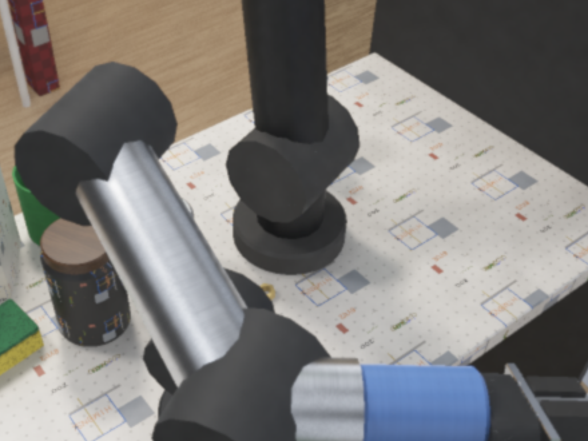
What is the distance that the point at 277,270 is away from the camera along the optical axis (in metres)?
0.95

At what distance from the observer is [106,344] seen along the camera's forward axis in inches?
33.87

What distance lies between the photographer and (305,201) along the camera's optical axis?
0.86m

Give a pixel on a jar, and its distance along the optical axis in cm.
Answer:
(83, 285), 78.7 cm

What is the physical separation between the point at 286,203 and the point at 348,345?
171 mm

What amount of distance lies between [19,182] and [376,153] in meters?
0.49

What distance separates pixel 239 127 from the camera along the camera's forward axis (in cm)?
116.0

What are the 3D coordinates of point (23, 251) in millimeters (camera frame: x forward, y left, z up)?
(963, 336, -38)

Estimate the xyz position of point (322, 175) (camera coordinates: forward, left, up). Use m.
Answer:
(0.876, -0.031, 0.048)

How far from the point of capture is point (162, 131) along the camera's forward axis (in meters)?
0.59

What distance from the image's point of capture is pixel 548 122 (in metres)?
1.10

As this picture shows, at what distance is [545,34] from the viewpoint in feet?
3.44

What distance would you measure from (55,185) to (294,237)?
0.42 meters

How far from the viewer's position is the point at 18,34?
2.63 meters

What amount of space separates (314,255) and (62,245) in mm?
299
